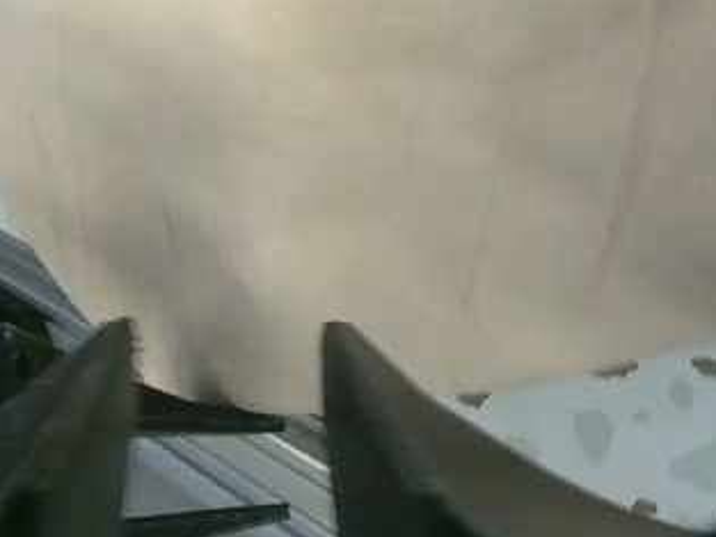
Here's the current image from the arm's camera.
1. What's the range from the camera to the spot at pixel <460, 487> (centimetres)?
8.1 cm
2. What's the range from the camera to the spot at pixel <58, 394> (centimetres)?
10.3 cm
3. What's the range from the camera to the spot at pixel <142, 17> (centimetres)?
23.5 cm
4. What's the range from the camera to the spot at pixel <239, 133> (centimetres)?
23.2 cm
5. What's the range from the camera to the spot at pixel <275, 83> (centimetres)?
21.8 cm
